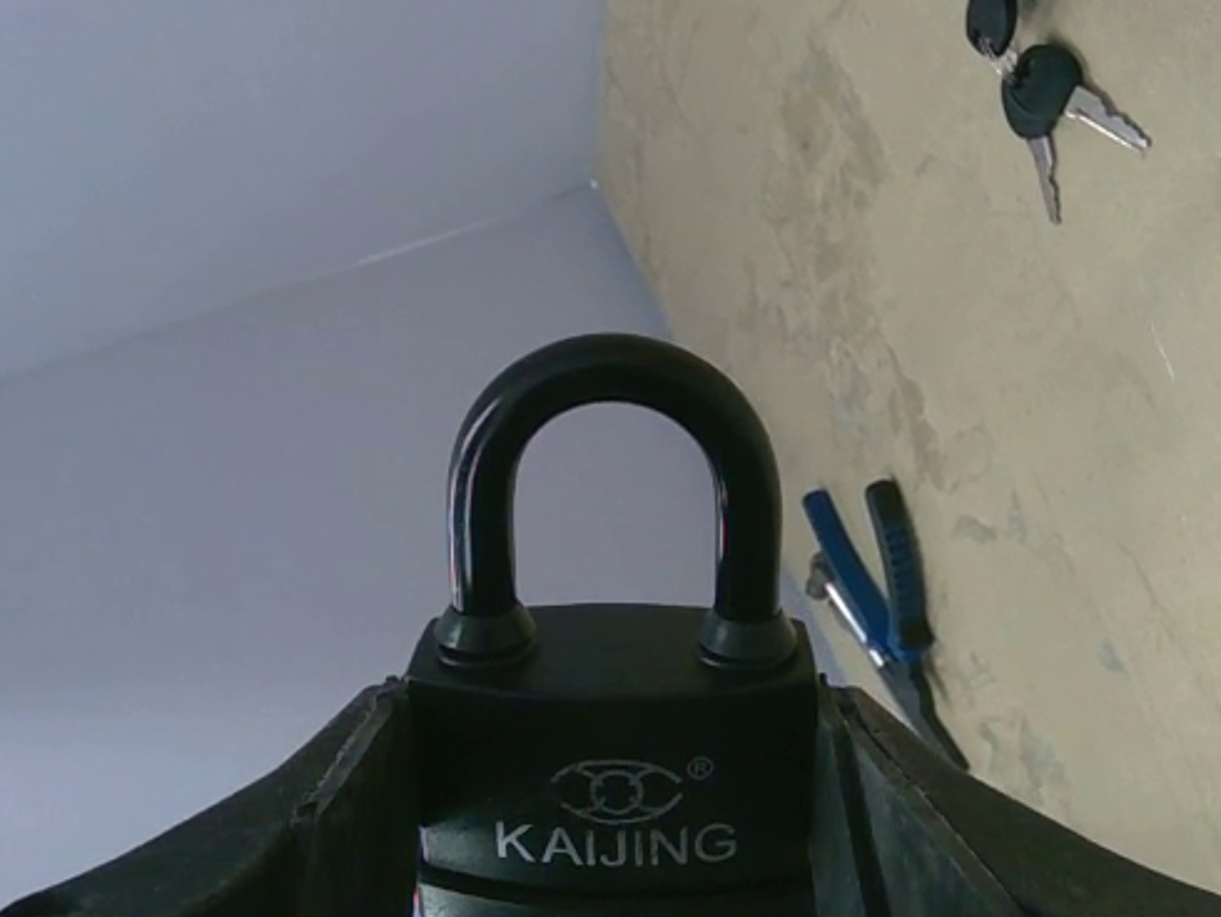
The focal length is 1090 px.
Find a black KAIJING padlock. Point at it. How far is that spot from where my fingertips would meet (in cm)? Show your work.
Where the fingertips would meet: at (619, 766), depth ≈ 14.6 cm
Black KAIJING padlock: at (614, 718), depth ≈ 13.3 cm
Forward = object depth - fingertip depth = 13.3 - 14.6 = -1.3 cm
Right of the fingertips ≈ 0.0 cm
Down from the fingertips ≈ -0.9 cm
Straight-line distance = √(forward² + right² + down²) = √((-1.3)² + 0.0² + (-0.9)²) = 1.6 cm
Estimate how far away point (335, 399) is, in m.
0.878
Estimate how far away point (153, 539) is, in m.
0.830
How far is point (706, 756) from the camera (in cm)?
13.5
